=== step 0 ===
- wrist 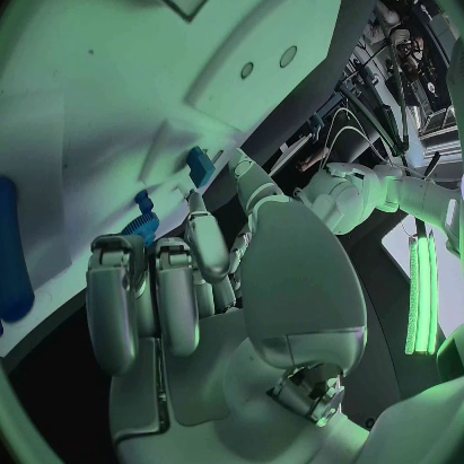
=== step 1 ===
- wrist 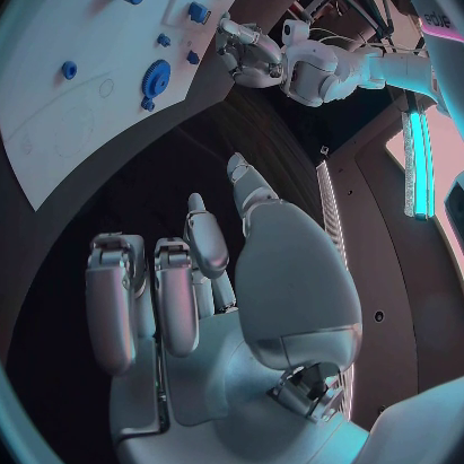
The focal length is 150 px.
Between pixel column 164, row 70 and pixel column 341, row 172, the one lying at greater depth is pixel column 341, row 172.
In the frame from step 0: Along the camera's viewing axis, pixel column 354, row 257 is 71.1 in out.
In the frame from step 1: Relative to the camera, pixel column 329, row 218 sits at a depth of 69.7 in.
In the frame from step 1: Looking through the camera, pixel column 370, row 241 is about 46.7 in away.
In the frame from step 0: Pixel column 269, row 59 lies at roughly 3.5 in from the camera.
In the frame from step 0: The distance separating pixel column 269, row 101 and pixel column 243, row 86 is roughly 3.0 in.
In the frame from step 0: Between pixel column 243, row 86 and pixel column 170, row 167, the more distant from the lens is pixel column 170, row 167.
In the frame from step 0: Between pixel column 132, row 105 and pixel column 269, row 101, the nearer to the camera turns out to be pixel column 132, row 105.
